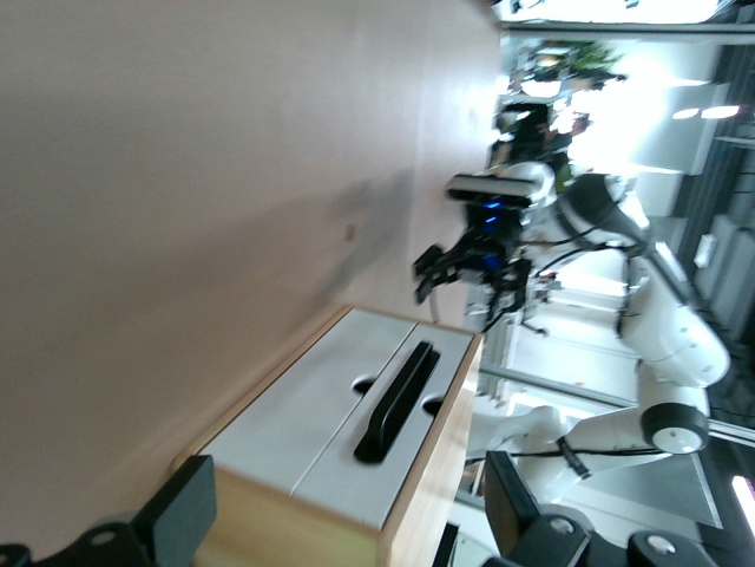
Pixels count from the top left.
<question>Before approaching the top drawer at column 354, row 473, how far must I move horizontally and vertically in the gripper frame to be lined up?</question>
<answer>Aligning the claw with the top drawer at column 354, row 473 in the tool frame takes 1.3 centimeters to the left and 11.8 centimeters down.</answer>
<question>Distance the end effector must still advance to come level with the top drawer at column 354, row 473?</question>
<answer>Along the tool axis, the top drawer at column 354, row 473 sits beyond the tool tip by 22.3 centimeters.</answer>
